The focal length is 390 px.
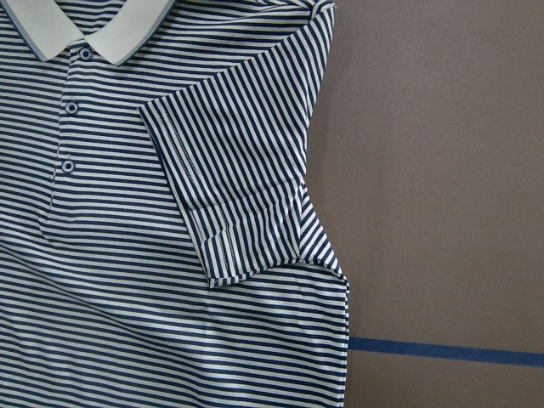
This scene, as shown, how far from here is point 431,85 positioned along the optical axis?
0.313 metres

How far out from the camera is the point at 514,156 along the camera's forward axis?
30.2 cm

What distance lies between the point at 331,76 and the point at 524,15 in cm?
15.8

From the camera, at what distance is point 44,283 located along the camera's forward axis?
32.9cm

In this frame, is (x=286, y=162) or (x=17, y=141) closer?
(x=286, y=162)

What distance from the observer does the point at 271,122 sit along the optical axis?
1.042 feet

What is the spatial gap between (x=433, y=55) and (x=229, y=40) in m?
0.167

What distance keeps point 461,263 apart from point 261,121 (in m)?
0.191

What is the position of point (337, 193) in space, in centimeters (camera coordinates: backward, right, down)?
(-31.4, 5.2, -0.7)

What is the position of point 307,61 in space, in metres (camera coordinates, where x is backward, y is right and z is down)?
(-0.310, 0.027, -0.111)

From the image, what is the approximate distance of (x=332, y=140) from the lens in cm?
31.9

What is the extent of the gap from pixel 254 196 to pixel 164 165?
0.081 meters

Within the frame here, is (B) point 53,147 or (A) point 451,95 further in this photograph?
(B) point 53,147

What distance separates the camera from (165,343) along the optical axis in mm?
313

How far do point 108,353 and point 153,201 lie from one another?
12.8cm

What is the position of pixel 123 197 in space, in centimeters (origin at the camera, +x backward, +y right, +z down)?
(-32.9, -12.5, -0.4)

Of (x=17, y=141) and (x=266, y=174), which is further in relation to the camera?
(x=17, y=141)

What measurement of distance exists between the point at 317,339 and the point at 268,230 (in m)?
0.090

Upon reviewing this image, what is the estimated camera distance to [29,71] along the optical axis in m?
0.351

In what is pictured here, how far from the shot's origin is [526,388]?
28.6 cm

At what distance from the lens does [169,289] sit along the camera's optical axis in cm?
31.9
